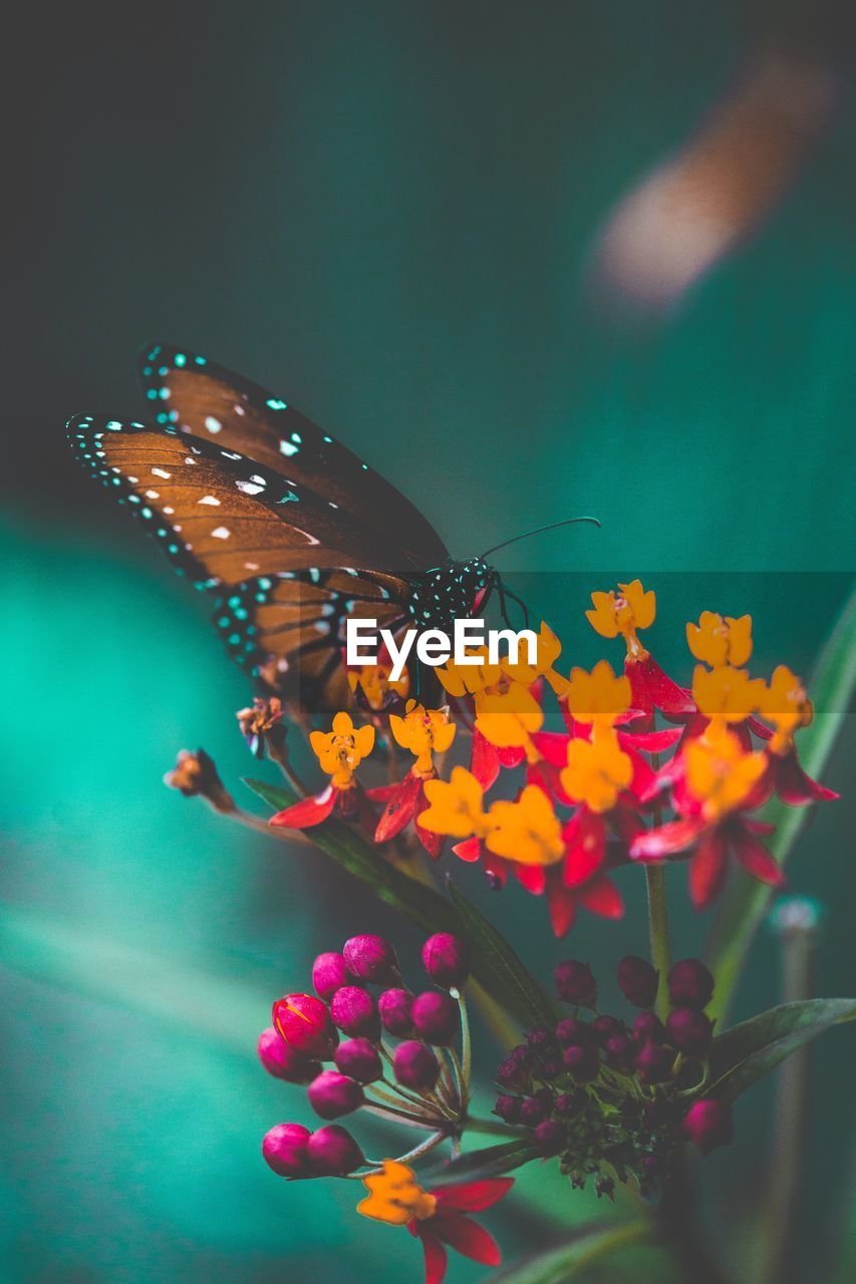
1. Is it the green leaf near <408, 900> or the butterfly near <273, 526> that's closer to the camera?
The green leaf.
